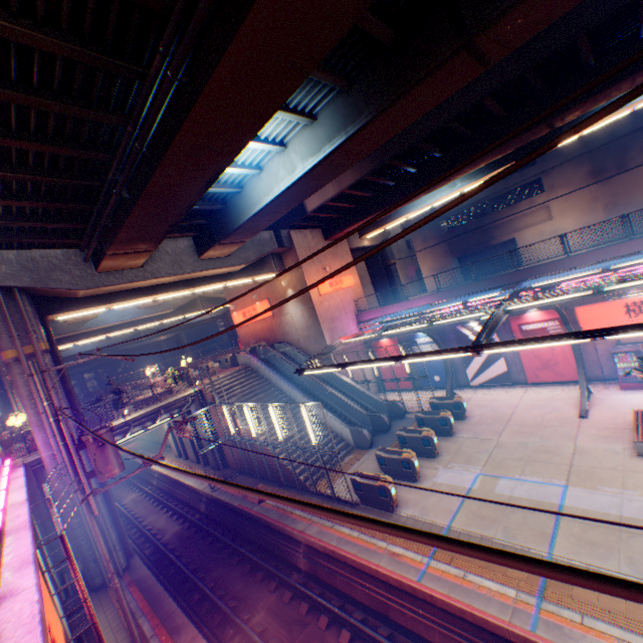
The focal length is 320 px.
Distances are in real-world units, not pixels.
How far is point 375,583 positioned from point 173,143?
14708 millimetres

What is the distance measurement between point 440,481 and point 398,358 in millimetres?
7624

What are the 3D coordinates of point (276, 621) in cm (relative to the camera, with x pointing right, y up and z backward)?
(-157, -1055, -1131)

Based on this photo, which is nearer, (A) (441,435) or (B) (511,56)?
(B) (511,56)

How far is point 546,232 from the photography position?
34281 mm

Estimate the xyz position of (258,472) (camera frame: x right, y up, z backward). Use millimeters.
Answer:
(-3793, -9134, -19422)

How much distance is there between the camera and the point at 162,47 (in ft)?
22.2

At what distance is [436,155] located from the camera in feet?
62.6

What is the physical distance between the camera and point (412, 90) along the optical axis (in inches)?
367

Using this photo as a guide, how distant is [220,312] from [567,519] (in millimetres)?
56089

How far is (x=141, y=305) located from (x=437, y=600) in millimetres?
29466

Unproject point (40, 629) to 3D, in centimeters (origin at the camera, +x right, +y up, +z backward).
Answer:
(-319, -350, -366)

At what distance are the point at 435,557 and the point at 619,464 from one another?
24.8 feet

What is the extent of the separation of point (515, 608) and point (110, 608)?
14.7m

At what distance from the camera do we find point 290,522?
14.4 m

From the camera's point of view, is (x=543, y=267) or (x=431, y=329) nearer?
(x=543, y=267)

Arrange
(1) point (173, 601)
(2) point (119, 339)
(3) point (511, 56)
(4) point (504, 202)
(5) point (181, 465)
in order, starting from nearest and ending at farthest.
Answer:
1. (1) point (173, 601)
2. (3) point (511, 56)
3. (5) point (181, 465)
4. (4) point (504, 202)
5. (2) point (119, 339)

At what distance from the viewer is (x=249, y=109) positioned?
783 centimetres

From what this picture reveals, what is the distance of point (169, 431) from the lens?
40.3 ft

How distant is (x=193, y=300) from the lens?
34.8 meters

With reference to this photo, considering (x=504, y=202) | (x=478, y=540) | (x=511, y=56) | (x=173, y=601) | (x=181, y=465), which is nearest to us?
(x=478, y=540)

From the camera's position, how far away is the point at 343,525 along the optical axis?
43.1ft

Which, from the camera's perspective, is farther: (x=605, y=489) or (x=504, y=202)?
(x=504, y=202)
